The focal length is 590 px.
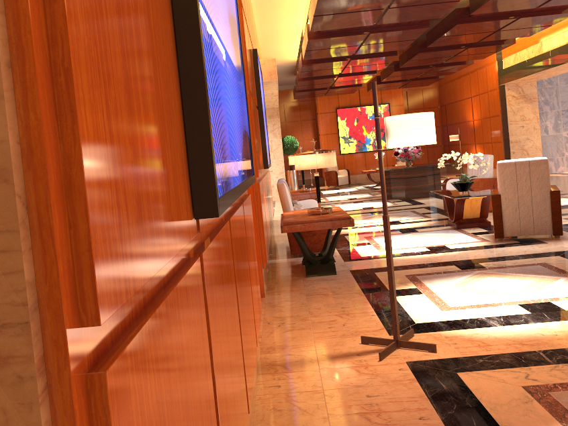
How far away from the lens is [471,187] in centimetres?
943

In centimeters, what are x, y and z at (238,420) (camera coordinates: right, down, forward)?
(-14, 65, 188)

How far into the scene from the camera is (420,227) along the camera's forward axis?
901cm

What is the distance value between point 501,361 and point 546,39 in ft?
43.7

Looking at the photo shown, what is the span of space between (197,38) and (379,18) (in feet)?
28.7

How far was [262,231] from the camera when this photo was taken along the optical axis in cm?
547

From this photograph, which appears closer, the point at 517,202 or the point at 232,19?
the point at 232,19

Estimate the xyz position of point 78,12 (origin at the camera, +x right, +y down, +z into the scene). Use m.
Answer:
(-0.23, -0.22, 0.65)

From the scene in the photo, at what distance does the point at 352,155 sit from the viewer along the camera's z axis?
73.2ft

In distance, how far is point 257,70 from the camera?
7.07 meters

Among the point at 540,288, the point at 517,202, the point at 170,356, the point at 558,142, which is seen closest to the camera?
the point at 170,356

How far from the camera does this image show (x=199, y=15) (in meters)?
1.31

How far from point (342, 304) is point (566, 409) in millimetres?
2333

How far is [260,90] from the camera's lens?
709cm

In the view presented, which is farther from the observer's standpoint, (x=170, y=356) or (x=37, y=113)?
(x=170, y=356)

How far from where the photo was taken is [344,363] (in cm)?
358

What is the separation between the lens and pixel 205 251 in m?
1.49

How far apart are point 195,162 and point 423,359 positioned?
262 cm

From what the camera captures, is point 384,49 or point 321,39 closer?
point 321,39

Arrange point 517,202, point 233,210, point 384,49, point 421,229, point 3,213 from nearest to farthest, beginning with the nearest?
point 3,213
point 233,210
point 517,202
point 421,229
point 384,49

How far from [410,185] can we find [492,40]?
358cm

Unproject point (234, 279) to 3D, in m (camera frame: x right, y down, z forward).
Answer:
(-0.18, 0.24, 2.20)

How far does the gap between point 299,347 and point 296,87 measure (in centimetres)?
1464
